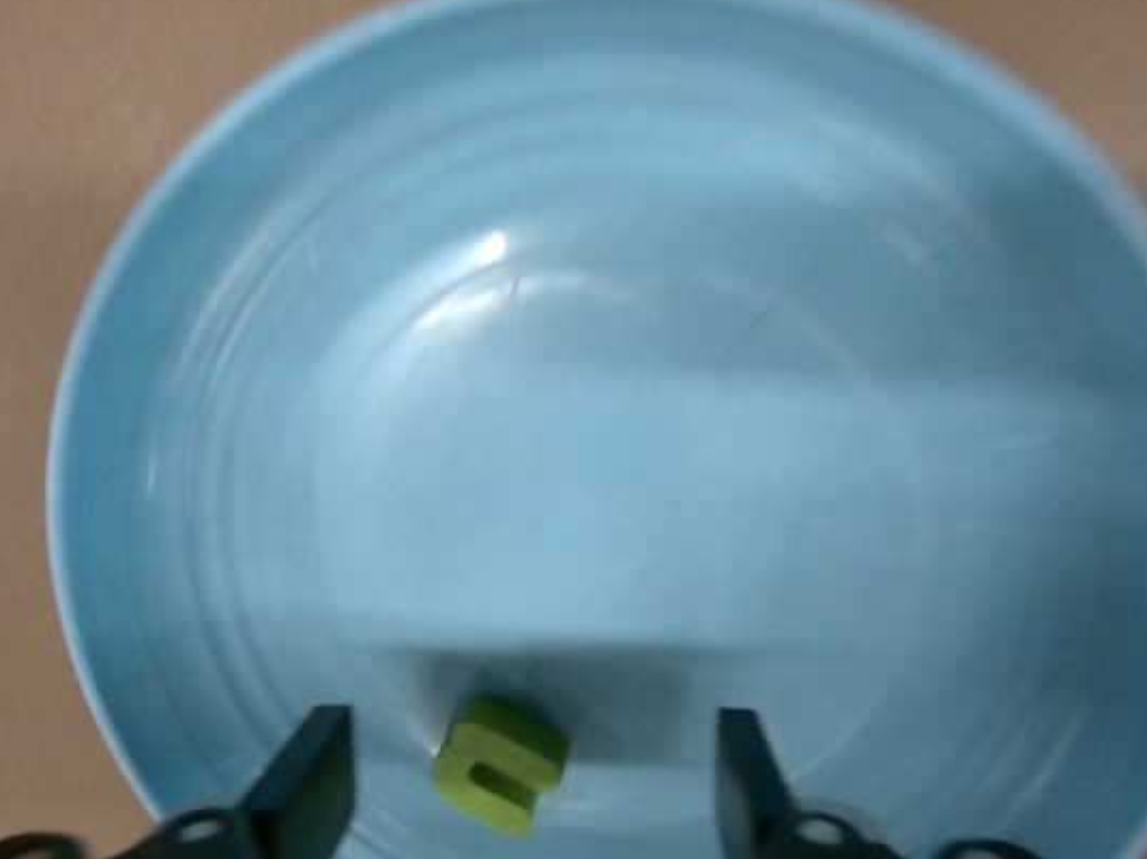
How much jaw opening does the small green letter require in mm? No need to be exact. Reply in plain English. Roughly 24 mm.
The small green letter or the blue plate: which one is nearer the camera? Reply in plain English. That would be the blue plate.
